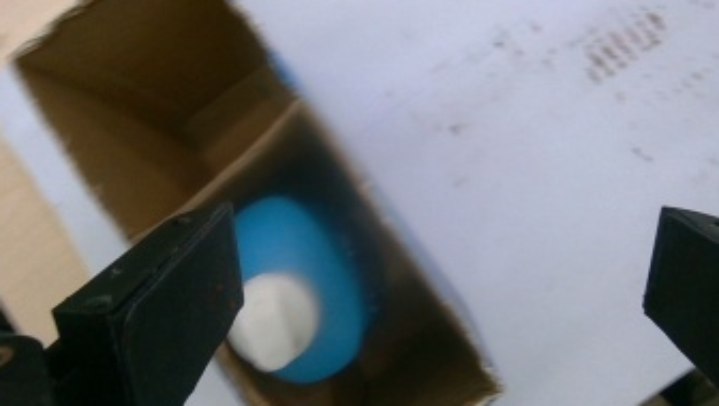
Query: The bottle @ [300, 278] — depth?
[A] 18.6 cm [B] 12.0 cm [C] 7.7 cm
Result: [A] 18.6 cm
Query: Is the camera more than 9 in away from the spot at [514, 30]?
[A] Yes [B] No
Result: [A] Yes
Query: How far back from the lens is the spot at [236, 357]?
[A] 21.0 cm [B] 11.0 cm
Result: [A] 21.0 cm
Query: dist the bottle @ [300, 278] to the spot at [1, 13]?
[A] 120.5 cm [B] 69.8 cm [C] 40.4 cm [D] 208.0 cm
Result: [C] 40.4 cm
